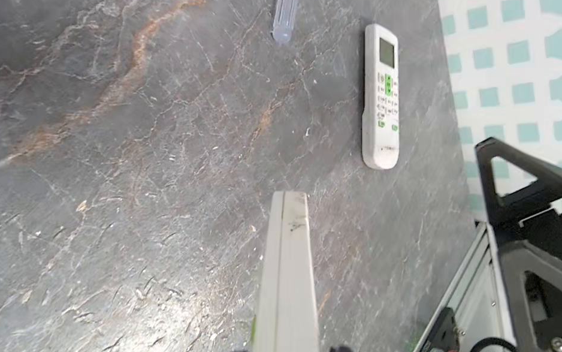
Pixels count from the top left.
Q1. does pixel [54, 111] sit further than 8.7 cm away from the lens
Reply YES or NO.
A1. YES

Q2. From this vantage point, how far off is the held remote at [285, 328] (cm)?
A2. 9.5 cm

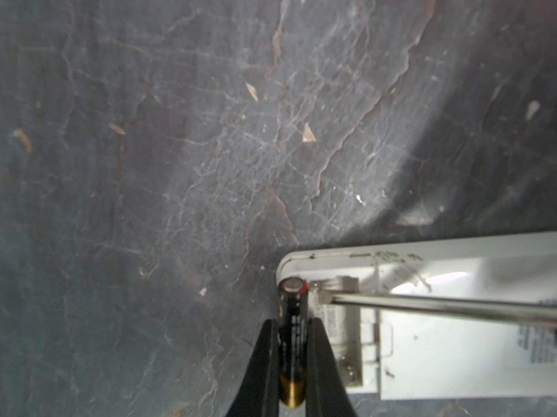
Q3. does the remote at [460, 353] sit further than 20 cm away from the lens
Reply YES or NO.
A3. NO

Q4. From this vantage point, how far off is the battery at [293, 325] (cm)?
A4. 7.6 cm

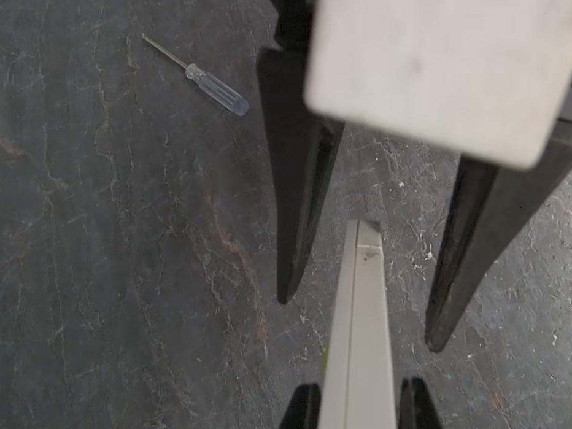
Q5. does the slim white remote control at [358, 328] sit further than 23 cm away from the lens
Reply YES or NO.
A5. NO

Q6. From this vantage point, how far off is pixel [443, 405] (cm)?
A6. 34.3 cm

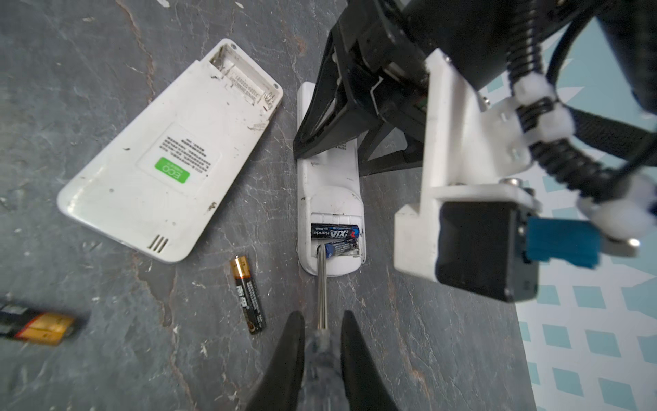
Q7. does pixel [439, 221] sit further than 20 cm away from the lens
Reply YES or NO.
A7. NO

Q8. From this vantage point, how far off is the wide remote at [170, 153] (cm)?
A8. 12.1 cm

